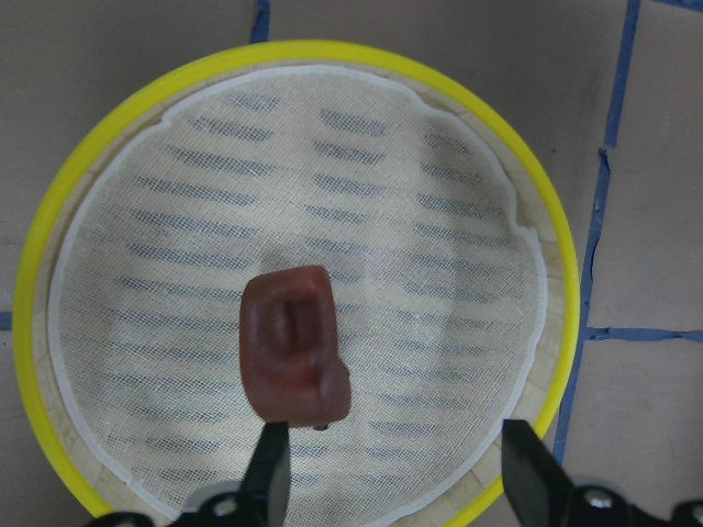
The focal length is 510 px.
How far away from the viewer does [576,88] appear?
13.30 inches

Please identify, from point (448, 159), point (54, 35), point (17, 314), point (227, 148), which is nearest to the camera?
point (17, 314)

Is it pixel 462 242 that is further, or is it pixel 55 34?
pixel 55 34

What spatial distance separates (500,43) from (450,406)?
0.225 meters

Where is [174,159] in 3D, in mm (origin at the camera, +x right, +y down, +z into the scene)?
(-72, -42, 203)

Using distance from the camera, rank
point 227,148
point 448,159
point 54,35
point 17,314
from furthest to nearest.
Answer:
point 54,35 > point 448,159 > point 227,148 > point 17,314

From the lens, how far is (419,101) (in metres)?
0.211

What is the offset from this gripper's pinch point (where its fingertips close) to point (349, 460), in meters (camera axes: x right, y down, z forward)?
(-0.015, 0.037, 0.086)

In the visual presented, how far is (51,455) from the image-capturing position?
0.603ft

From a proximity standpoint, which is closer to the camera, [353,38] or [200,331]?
[200,331]

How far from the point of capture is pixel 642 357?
390 millimetres

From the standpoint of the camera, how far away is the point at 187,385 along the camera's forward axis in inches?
8.73

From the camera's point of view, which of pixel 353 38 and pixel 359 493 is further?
pixel 353 38

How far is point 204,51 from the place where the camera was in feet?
0.923

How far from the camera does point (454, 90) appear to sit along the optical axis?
20.2 cm

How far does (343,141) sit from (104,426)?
0.507 ft

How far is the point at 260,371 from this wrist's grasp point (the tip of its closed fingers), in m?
0.066

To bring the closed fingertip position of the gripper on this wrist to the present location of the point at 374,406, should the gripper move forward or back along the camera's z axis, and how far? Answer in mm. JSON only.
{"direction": "forward", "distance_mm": 85}

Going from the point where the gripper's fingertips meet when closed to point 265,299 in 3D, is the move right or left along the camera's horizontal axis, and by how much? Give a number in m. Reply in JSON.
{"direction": "left", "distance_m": 0.048}

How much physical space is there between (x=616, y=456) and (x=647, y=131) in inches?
9.79

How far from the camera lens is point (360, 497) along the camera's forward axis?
0.819 ft

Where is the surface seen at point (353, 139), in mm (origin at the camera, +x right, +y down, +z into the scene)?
(-1, -54, 221)

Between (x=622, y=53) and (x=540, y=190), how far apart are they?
8.02 inches

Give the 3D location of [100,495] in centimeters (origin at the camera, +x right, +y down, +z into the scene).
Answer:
(-9.6, 8.8, 19.3)

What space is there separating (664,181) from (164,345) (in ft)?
1.158

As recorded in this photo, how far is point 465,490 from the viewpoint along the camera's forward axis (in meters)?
0.235

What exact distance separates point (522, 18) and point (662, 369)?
0.283m
